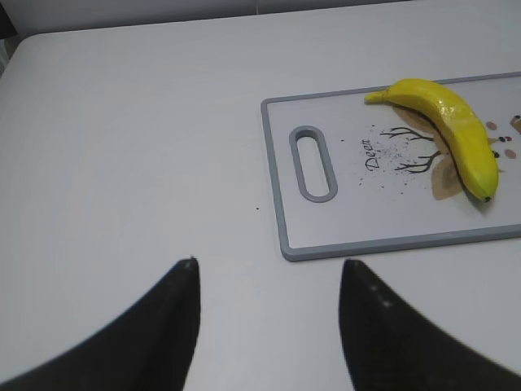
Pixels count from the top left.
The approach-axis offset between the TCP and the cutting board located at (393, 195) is 0.28 m.
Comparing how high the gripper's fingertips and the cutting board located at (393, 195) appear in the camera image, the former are lower.
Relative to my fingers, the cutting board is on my right.
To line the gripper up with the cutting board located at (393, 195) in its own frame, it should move 0.13 m to the right and 0.08 m down.
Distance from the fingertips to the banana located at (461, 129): 0.38 m.
